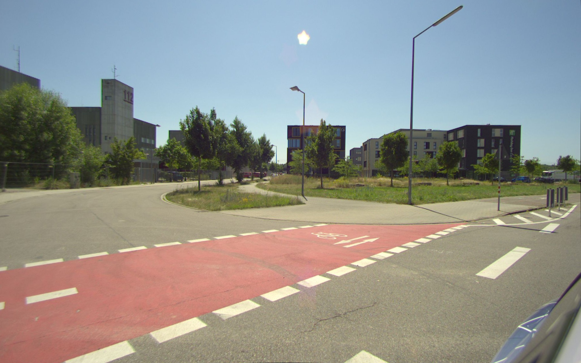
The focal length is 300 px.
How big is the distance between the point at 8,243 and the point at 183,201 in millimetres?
8997

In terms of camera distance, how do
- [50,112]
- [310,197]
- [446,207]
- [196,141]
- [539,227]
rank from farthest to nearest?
[50,112] → [196,141] → [310,197] → [446,207] → [539,227]

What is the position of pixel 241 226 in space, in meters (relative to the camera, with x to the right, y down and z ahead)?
(-1.34, 1.38, 8.91)

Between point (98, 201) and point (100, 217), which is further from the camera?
point (98, 201)

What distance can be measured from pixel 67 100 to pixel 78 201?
18408 mm

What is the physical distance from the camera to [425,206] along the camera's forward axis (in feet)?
46.0

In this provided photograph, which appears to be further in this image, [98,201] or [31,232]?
[98,201]

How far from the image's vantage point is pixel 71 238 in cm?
704

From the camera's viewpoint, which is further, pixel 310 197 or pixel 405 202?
pixel 310 197

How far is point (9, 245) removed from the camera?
6.33 meters

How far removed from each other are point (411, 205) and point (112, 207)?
45.5ft

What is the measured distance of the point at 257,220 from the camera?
33.7ft

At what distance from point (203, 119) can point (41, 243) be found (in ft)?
60.5

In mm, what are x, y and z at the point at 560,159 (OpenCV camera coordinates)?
(55297, -3651, 60611)

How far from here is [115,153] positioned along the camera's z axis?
1359 inches

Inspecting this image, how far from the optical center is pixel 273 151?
2583 inches

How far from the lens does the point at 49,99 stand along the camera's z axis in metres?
29.1

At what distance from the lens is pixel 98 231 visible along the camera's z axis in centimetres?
776

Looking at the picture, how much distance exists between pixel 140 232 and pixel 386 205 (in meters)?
11.0

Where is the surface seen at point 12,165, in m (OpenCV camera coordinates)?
(-22.57, -1.03, 24.72)

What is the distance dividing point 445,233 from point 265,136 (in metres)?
58.9

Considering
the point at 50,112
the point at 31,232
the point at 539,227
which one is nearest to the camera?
the point at 31,232

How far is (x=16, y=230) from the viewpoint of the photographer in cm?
810
